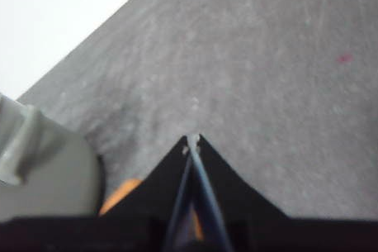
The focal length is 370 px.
**Question:** Side of the pot at (13, 199) with respect to the end effector: left or right?
**Answer:** left

**Question:** Question for the scene: gripper goes 0.069 m ahead in its facing direction — is the pot at (13, 199) still beyond it?
**Answer:** Yep

**Question:** In the image, to point at the pot at (13, 199), up or down for the end effector?
**Answer:** down

